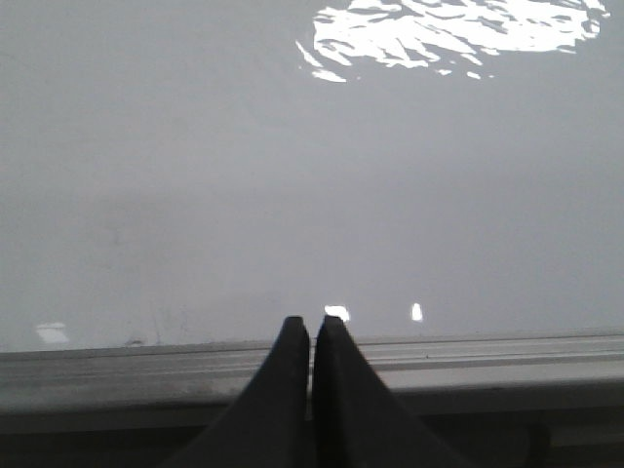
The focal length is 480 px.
Q: How distant is pixel column 306, row 288 from pixel column 616, row 20?
[a] 6.6 inches [b] 4.1 inches [c] 10.7 inches
A: a
Q: How much distance separates the camera from pixel column 306, row 288?
[a] 6.6 inches [b] 12.4 inches
A: a
Q: How far into the scene is pixel column 232, row 60, counting from the camera?
[a] 7.0 inches [b] 29.0 inches [c] 14.2 inches
A: a
Q: Find the depth of pixel column 538, row 237.
[a] 6.8 inches [b] 11.6 inches [c] 2.4 inches [d] 4.0 inches
A: a
Q: what is distance between pixel column 232, row 60 and pixel column 430, row 368
[a] 1.1 inches [b] 5.1 inches [c] 1.8 inches [d] 3.0 inches
A: b
Q: Pixel column 616, row 20 and pixel column 22, row 193: which one is nearer to the camera?
[a] pixel column 22, row 193 [b] pixel column 616, row 20
A: a
Q: Pixel column 430, row 368 is less than 3 inches from camera, true?
[a] Yes [b] No
A: b
Q: Compute the depth of pixel column 390, row 287 in camera coordinates.
[a] 3.4 inches [b] 13.0 inches [c] 6.6 inches [d] 1.7 inches
A: c
